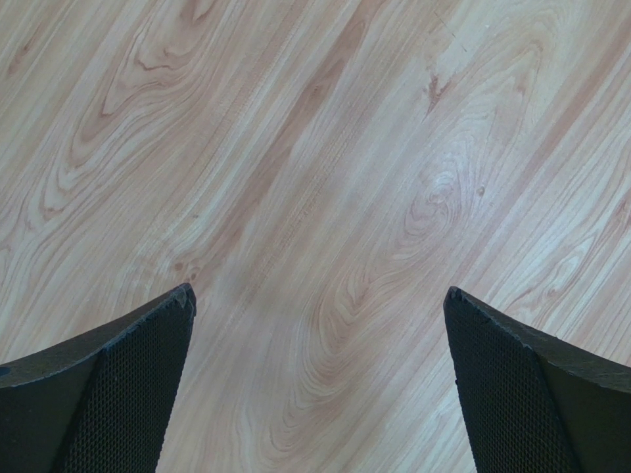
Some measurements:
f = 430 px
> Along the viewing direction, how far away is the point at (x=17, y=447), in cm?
6.2
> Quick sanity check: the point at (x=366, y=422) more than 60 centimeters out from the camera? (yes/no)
no
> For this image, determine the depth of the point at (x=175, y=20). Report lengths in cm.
27.4
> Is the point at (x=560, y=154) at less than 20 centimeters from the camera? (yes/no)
no
